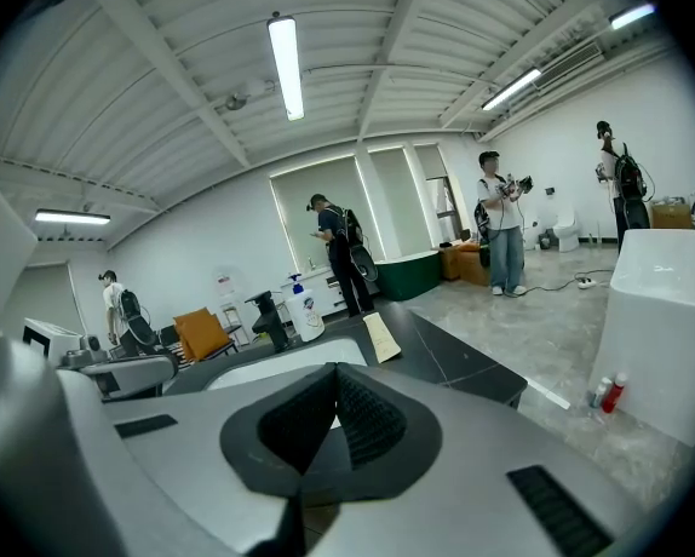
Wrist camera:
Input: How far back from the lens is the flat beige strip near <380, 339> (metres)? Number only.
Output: 0.43
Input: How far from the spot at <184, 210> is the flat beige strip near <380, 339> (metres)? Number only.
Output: 3.89
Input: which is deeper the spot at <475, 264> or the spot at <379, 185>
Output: spot at <379, 185>
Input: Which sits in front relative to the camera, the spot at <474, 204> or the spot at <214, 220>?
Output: spot at <214, 220>
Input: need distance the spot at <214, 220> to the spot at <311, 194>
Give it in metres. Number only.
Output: 1.77
